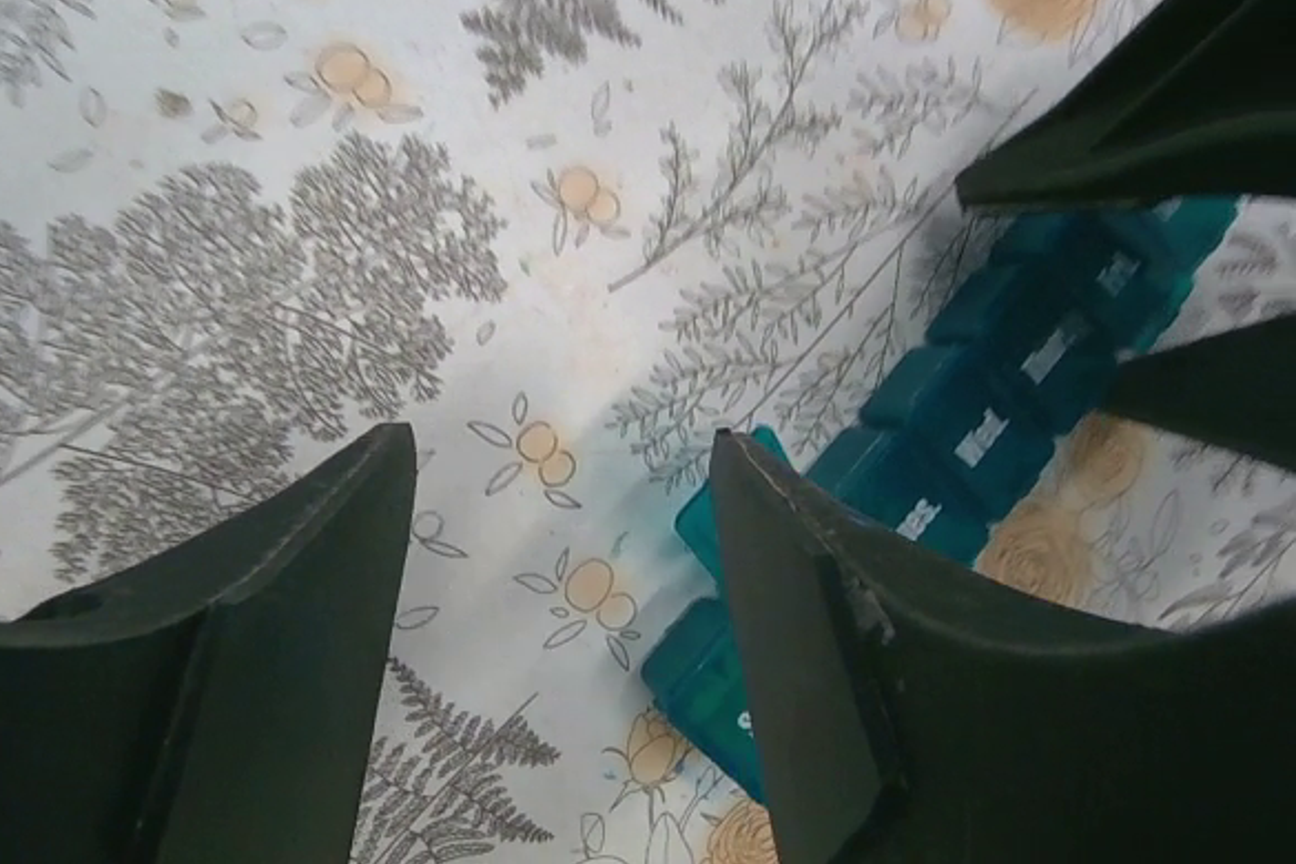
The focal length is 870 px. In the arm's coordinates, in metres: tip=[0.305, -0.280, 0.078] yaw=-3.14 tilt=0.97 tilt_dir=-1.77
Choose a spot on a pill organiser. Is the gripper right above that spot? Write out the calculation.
Pill organiser: at (949, 446)
Spot straight below the gripper: (499, 437)
Gap right in the picture: about 0.104 m
Gap up in the picture: about -0.002 m
Picture right, in the arm's axes = (cos(yaw), sin(yaw)) = (cos(-3.14), sin(-3.14)) = (-1.000, -0.002)
Picture up, in the arm's axes = (-sin(yaw), cos(yaw)) = (0.002, -1.000)
Move = gap right * picture right + gap up * picture up = 0.104 * (-1.000, -0.002) + (-0.002) * (0.002, -1.000) = (-0.104, 0.002) m
Target = tip + move = (0.305, -0.280) + (-0.104, 0.002) = (0.201, -0.278) m
Distance to move = sqrt((-0.104)^2 + 0.002^2) = 0.104 m
Lined up (within 0.02 m)? 0.104 >= 0.02, so no
